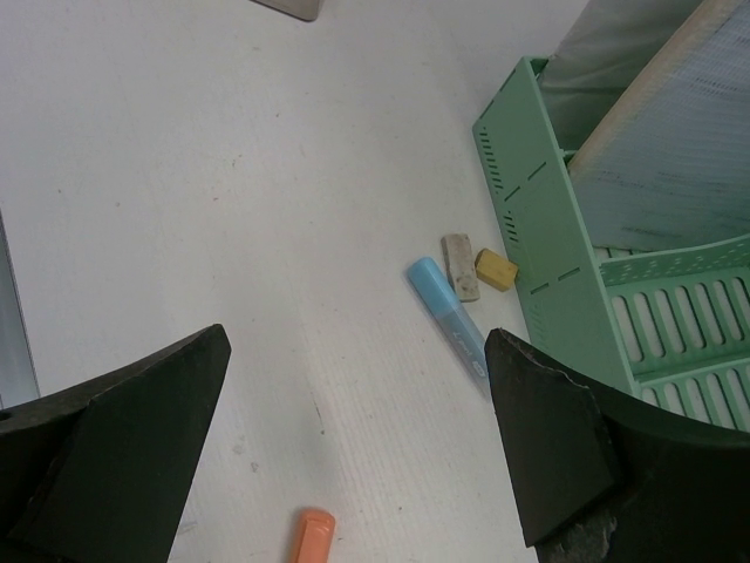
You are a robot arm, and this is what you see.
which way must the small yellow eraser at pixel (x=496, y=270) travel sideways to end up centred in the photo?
left
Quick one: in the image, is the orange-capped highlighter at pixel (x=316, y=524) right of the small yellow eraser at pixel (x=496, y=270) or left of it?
left
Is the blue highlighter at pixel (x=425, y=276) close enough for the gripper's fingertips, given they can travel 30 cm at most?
Yes
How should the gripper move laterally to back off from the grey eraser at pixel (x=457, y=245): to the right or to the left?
left
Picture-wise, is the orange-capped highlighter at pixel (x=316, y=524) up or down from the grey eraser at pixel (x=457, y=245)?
down
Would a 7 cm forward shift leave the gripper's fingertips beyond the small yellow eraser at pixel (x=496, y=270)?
No
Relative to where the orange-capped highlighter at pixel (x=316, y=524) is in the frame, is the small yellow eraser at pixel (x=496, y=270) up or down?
up
